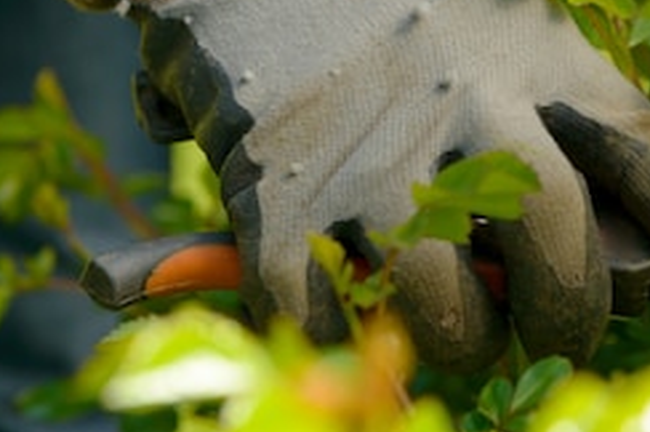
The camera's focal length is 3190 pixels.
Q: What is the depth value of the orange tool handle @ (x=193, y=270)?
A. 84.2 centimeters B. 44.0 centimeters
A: A
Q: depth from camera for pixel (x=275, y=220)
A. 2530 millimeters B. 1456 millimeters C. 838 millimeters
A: C
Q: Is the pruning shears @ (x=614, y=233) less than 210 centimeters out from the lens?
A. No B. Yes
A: B
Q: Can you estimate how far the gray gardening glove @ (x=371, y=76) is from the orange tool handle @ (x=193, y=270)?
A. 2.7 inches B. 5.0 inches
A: A
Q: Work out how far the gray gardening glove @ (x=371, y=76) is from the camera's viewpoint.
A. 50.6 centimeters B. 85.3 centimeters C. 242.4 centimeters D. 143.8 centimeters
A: B
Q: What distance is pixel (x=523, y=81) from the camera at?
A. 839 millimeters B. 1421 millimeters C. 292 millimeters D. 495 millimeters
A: A
